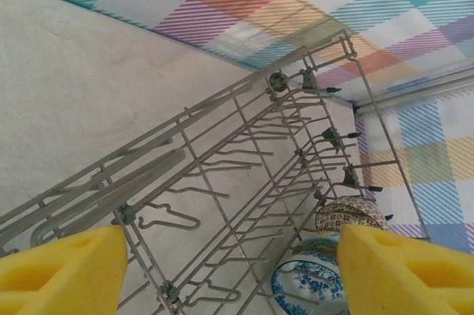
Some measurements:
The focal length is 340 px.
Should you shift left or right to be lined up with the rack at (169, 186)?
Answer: left
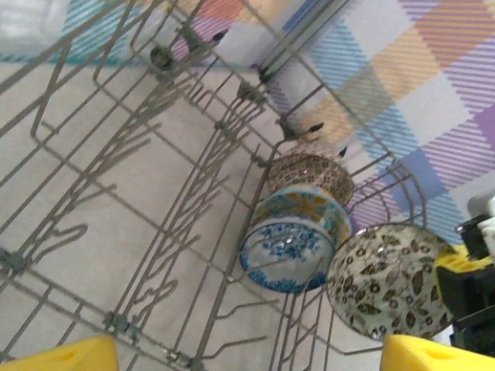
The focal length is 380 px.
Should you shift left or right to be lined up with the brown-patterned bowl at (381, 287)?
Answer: right
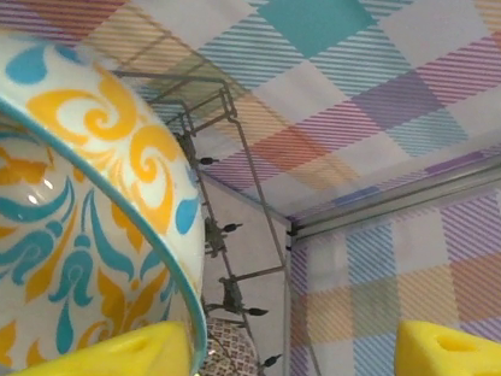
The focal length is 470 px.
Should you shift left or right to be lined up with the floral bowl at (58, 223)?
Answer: left
